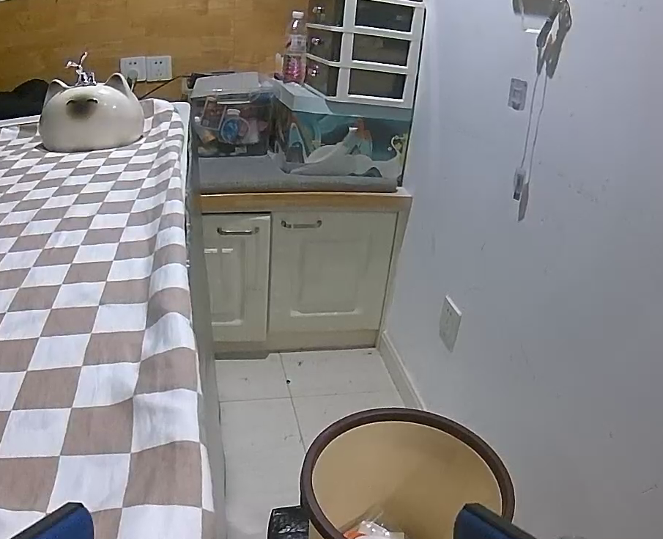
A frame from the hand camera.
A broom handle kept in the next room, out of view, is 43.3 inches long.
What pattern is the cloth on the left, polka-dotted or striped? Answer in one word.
Checkered
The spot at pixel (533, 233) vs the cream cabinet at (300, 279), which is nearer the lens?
The spot at pixel (533, 233)
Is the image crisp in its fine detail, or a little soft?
The image is a little soft, with fine details smeared.
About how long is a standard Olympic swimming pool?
A standard Olympic swimming pool is 50 metres long.
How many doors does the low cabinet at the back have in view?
Two doors
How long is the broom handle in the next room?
43.3 inches
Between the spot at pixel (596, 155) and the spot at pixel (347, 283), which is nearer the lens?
The spot at pixel (596, 155)
